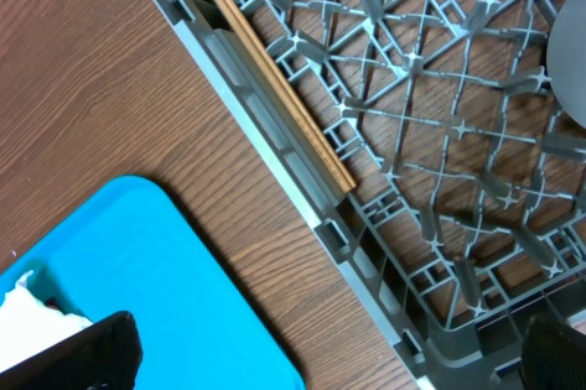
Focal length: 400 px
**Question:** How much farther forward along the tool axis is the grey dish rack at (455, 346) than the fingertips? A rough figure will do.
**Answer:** Approximately 0.17 metres.

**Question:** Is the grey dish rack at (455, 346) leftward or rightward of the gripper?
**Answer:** Confirmed: right.

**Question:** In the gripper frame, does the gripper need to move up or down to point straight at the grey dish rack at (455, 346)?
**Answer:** The gripper should go down.

